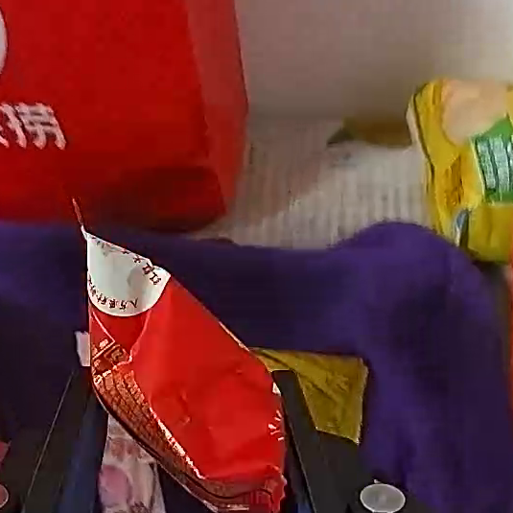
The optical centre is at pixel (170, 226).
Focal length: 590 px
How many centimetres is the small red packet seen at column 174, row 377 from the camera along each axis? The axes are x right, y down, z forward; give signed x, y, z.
(-0.2, 2.4, 9.7)

